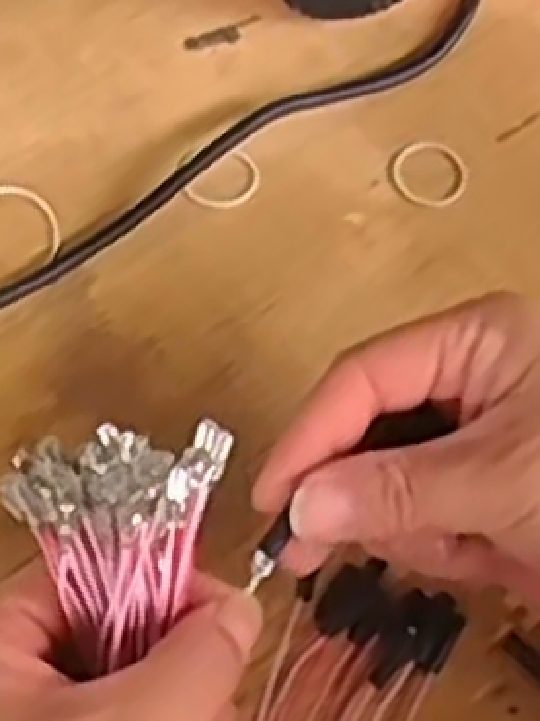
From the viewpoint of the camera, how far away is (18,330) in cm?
46.9

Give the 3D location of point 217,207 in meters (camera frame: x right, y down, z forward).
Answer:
(-0.020, -0.057, 0.500)

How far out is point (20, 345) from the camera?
468 mm

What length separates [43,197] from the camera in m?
0.50

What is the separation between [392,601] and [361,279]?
4.80 inches

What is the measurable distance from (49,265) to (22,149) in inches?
2.10

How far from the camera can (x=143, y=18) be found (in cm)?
54.5

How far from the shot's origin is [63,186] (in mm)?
501

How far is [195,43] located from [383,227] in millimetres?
115

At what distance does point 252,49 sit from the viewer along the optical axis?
0.54 metres

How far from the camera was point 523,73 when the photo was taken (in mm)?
542

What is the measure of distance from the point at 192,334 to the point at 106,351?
0.101 feet

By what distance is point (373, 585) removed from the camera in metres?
0.43

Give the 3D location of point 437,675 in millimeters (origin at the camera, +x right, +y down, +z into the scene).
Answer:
(52, 97, 420)

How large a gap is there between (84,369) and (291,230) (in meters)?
0.09

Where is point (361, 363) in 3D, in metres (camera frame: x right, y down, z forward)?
(0.026, 0.001, 0.379)

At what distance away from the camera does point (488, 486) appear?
35.6 cm
